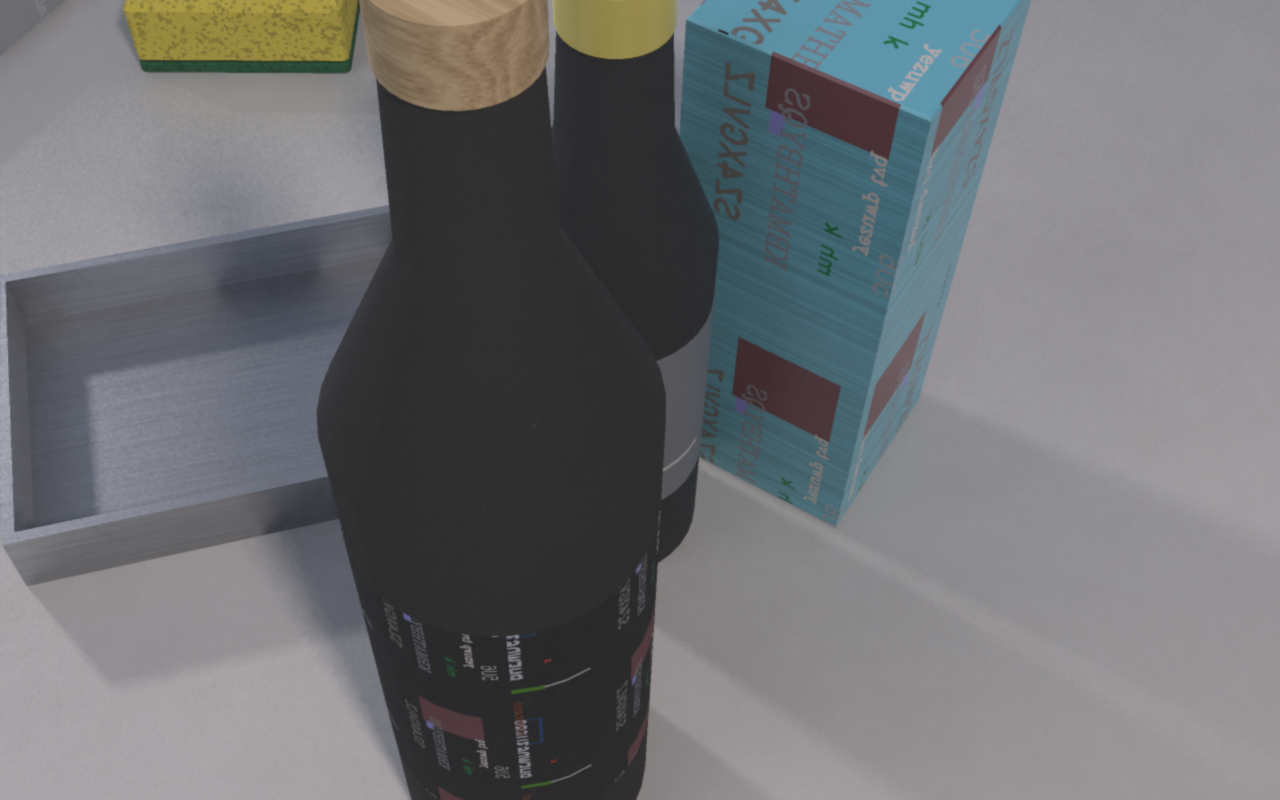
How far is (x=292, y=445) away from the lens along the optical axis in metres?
0.544

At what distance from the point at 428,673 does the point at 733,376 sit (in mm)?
180

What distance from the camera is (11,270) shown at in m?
0.595

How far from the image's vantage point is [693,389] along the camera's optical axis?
0.455m

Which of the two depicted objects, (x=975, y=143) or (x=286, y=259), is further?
(x=286, y=259)

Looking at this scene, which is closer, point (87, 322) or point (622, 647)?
point (622, 647)

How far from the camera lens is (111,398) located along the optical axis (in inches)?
21.83

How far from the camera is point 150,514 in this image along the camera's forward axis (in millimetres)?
497

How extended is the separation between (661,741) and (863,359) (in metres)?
0.138

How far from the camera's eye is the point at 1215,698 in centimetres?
49.4

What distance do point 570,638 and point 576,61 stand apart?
0.137 m

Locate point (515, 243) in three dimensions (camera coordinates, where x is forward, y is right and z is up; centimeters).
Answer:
(26.9, -2.2, 2.8)

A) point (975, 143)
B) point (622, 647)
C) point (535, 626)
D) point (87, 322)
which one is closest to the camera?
point (535, 626)

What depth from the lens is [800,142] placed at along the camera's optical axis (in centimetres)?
40.8

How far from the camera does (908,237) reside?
1.367ft

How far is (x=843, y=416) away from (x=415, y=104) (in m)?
0.266

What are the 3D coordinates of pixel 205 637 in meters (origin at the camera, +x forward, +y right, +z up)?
(0.500, -0.144, -0.079)
